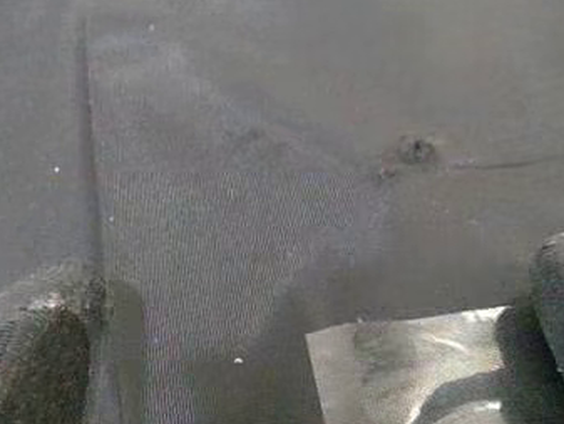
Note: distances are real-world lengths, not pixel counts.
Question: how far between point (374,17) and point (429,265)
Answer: 6.3 cm.

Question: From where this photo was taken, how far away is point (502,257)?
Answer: 11.4 cm.

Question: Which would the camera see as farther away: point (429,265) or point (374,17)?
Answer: Point (374,17).

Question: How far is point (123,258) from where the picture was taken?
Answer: 12.0 cm.

